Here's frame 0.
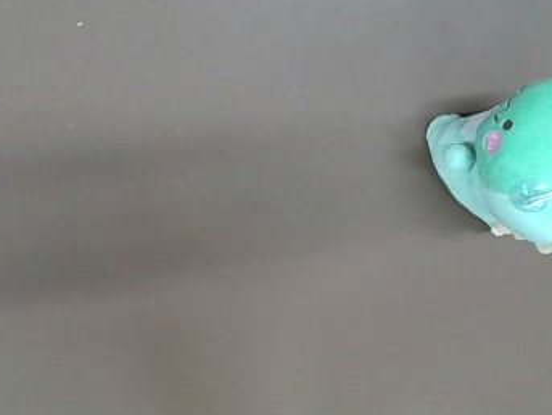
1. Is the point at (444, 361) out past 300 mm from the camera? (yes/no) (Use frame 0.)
Yes.
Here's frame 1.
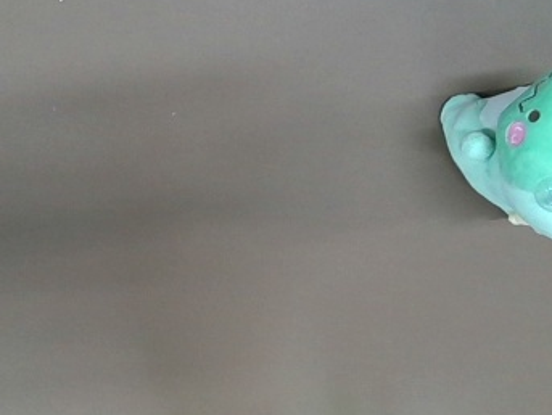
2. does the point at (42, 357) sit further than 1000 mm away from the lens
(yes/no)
No.
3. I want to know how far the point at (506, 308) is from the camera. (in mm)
Roughly 649 mm.
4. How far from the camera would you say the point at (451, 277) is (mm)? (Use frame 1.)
Roughly 635 mm.
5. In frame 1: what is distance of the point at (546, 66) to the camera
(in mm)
Roughly 564 mm.
